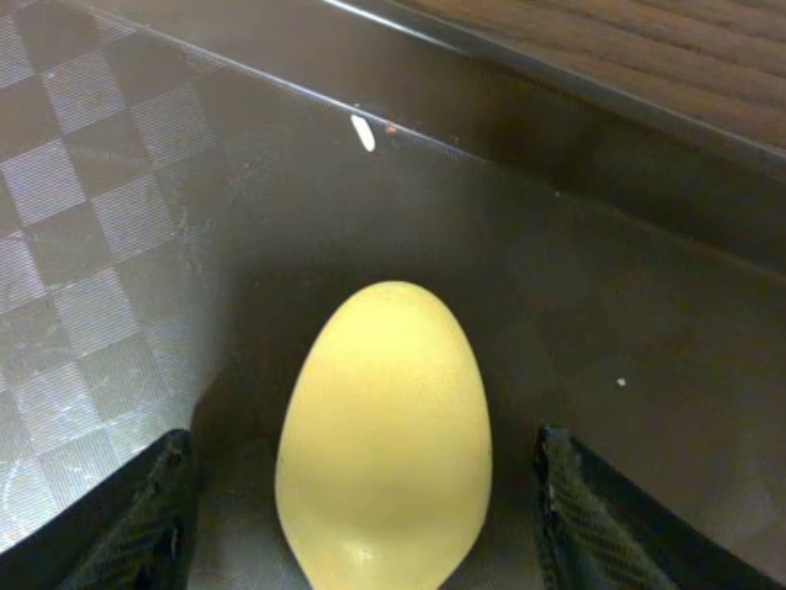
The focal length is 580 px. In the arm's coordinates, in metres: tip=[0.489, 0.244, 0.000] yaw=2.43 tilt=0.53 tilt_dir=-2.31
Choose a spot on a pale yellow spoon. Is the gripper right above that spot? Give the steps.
Pale yellow spoon: at (384, 473)
Where the gripper would land: (351, 479)
Offset right in the image ≈ 0.005 m
Offset up in the image ≈ 0.003 m
Image right, in the arm's axes = (cos(yaw), sin(yaw)) = (cos(2.43), sin(2.43)) = (-0.757, 0.653)
Image up, in the arm's axes = (-sin(yaw), cos(yaw)) = (-0.653, -0.757)
Move = offset right × image right + offset up × image up = 0.005 × (-0.757, 0.653) + 0.003 × (-0.653, -0.757) = (-0.006, 0.001) m
Goal = tip + move = (0.489, 0.244) + (-0.006, 0.001) = (0.483, 0.245) m
Distance to move = √((-0.006)² + 0.001²) = 0.006 m
Lined up (within 0.02 m)? 0.006 < 0.02, so yes
